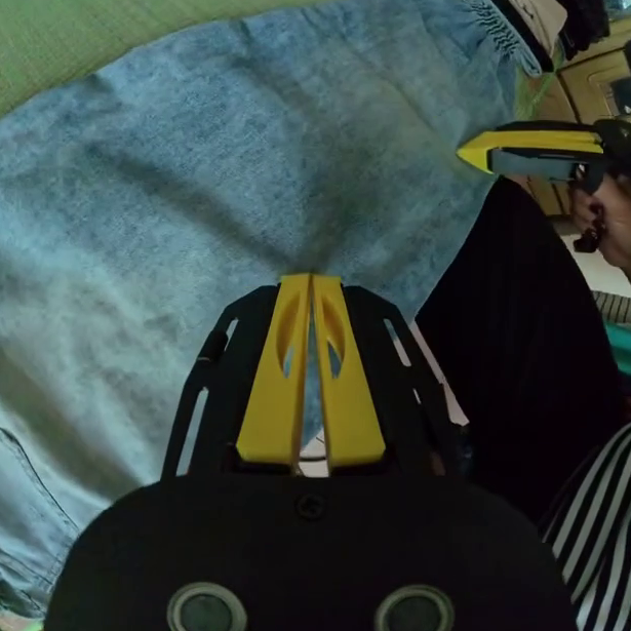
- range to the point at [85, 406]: 20.3 cm
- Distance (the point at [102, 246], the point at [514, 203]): 52.0 cm
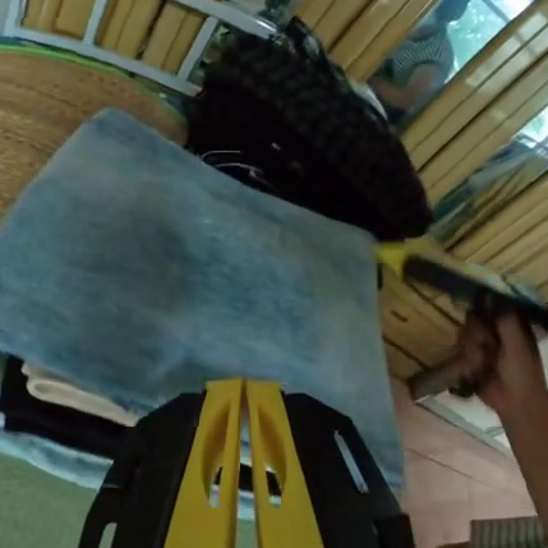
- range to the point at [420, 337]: 153.5 cm
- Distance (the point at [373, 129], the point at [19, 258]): 51.2 cm
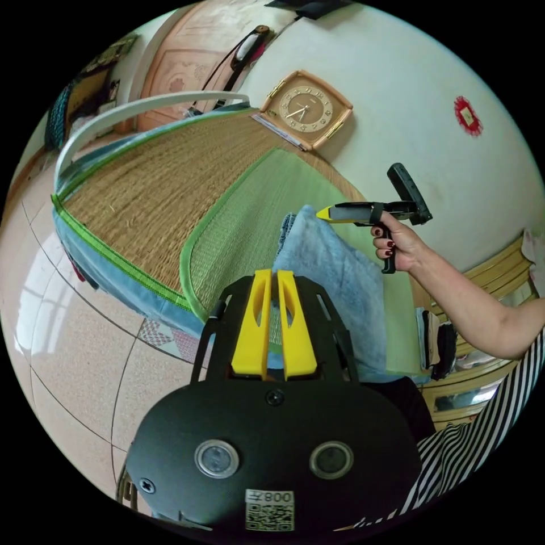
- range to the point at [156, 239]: 23.3 cm
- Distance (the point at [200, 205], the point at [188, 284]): 18.9 cm
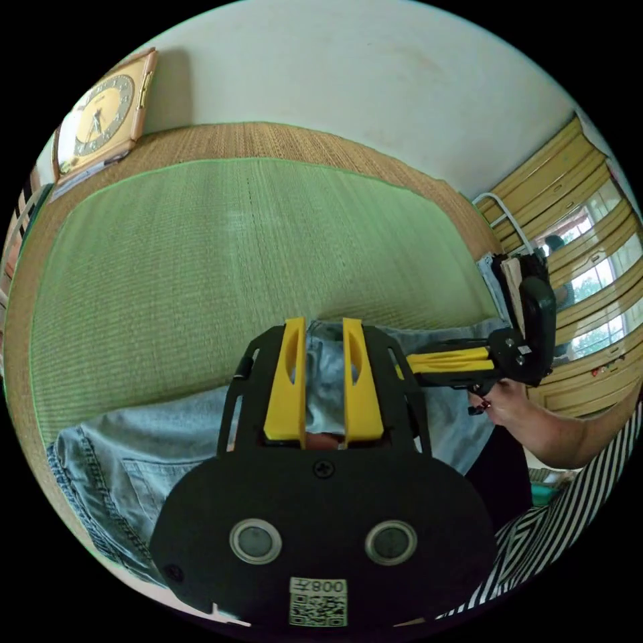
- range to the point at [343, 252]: 33.5 cm
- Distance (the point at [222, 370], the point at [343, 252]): 28.0 cm
